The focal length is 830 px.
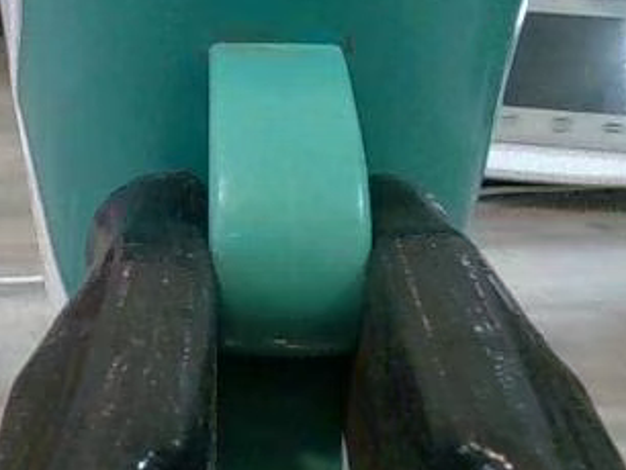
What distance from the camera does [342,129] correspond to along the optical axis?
0.266ft

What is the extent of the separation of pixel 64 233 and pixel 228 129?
0.058 m

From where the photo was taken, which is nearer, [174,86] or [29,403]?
[29,403]

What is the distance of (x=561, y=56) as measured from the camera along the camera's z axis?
0.431 metres

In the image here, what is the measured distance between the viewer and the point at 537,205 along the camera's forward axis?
43.1 cm

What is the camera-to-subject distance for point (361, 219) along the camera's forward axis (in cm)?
7.6

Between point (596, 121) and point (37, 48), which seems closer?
point (37, 48)

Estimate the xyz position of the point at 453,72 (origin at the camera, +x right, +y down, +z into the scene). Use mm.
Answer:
(18, -21, 109)

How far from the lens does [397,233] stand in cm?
7.7

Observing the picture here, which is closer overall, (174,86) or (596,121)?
(174,86)

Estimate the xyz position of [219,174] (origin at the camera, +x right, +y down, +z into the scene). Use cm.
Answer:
(-0.9, -0.6, 7.6)

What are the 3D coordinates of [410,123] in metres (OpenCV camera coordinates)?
(0.012, -0.015, 0.110)

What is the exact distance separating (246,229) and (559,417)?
0.029 metres

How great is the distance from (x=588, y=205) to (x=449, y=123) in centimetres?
34.0

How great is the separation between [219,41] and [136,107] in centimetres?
1.6

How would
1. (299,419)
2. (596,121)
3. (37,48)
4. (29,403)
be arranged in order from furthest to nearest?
(596,121) → (37,48) → (299,419) → (29,403)

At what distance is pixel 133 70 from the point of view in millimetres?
97

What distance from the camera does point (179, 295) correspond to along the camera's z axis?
0.222ft

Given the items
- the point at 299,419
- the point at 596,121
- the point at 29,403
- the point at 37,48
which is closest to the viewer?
the point at 29,403

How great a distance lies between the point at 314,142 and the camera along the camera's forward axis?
8.0 centimetres

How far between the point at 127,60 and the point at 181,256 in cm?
3.5

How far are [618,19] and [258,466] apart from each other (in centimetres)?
41.1

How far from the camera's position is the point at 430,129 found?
0.113 metres
